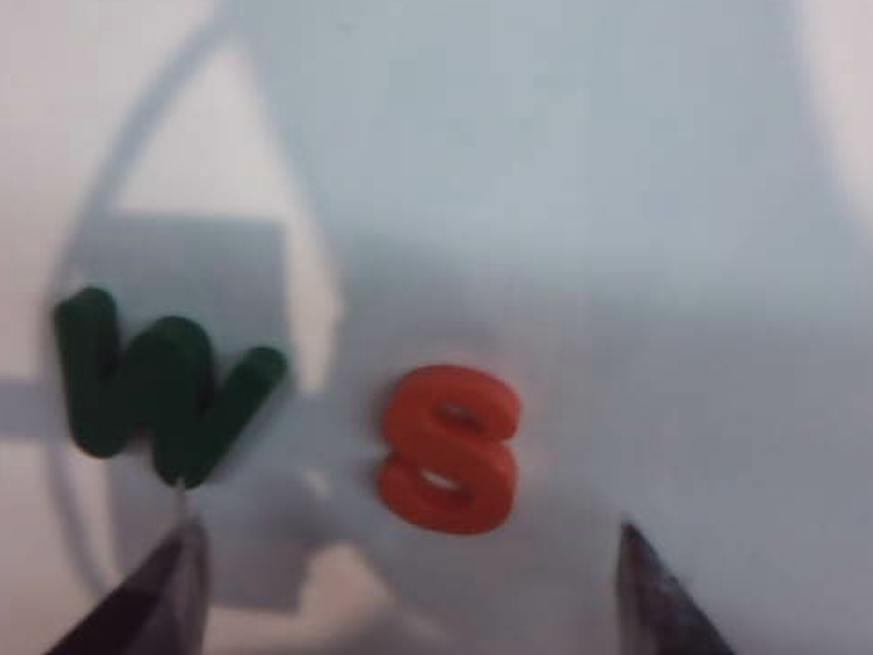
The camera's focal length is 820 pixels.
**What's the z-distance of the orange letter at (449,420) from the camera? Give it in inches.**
~4.7in.

